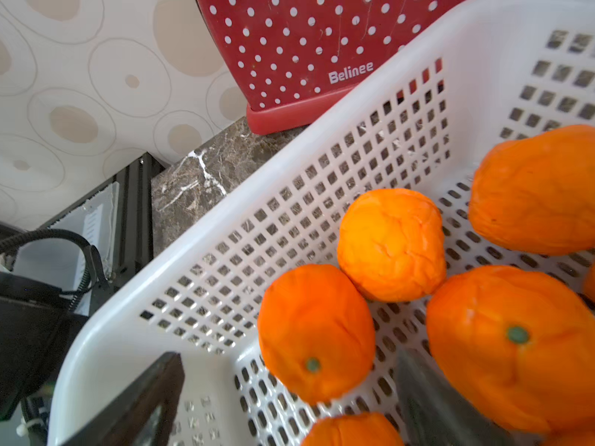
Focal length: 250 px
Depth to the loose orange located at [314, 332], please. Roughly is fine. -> 124 mm
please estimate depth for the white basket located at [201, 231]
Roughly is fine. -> 144 mm
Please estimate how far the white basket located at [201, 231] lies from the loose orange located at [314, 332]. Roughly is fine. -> 81 mm
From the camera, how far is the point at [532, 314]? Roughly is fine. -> 104 mm
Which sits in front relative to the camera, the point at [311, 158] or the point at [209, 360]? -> the point at [311, 158]
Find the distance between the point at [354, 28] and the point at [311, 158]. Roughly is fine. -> 144 mm
